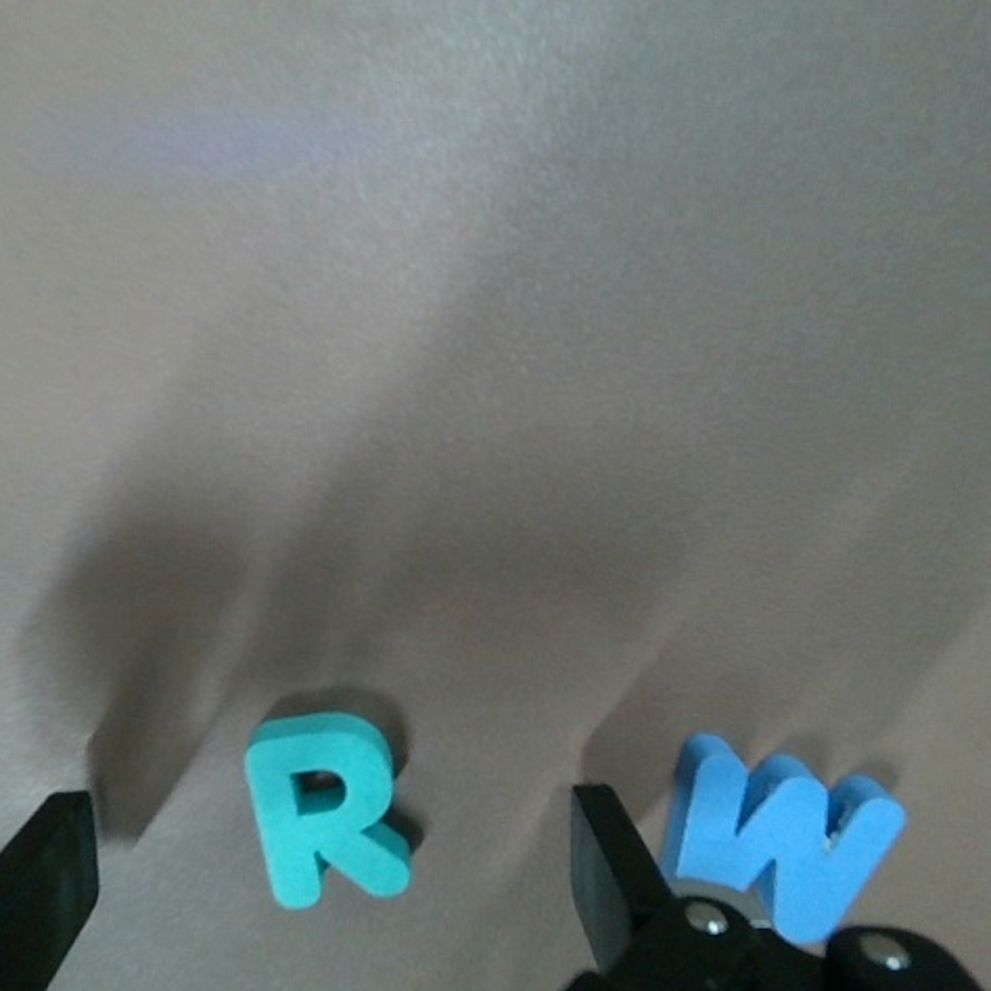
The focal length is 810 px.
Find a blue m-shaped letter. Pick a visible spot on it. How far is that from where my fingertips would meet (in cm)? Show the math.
Where the fingertips would meet: at (333, 799), depth ≈ 16.4 cm
Blue m-shaped letter: at (770, 831), depth ≈ 14.7 cm
Ahead = object depth - fingertip depth = 14.7 - 16.4 = -1.7 cm
Right of the fingertips ≈ 8.1 cm
Down from the fingertips ≈ 0.0 cm
Distance = sqrt(ahead^2 + right^2 + down^2) = sqrt((-1.7)^2 + 8.1^2 + 0.0^2) = 8.3 cm
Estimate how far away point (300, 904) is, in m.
0.150
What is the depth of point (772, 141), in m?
0.129
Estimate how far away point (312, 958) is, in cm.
15.9
